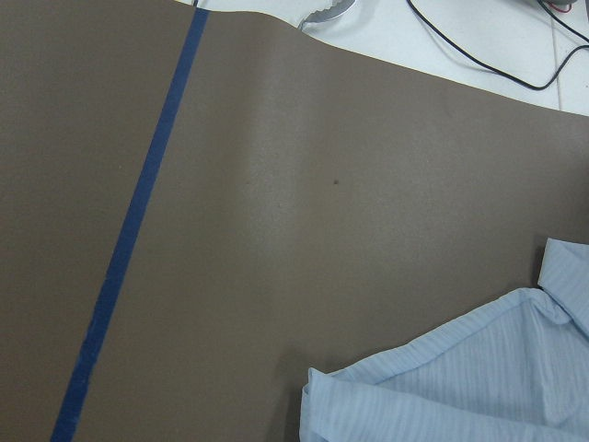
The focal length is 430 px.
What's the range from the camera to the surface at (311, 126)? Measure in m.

~0.306 m

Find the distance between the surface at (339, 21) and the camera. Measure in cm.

~48.8 cm

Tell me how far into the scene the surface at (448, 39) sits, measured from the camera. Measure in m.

~0.510 m

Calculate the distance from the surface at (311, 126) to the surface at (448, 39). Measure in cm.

~30.5 cm

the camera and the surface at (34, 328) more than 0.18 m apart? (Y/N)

Y

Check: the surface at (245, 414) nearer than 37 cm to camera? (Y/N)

Y

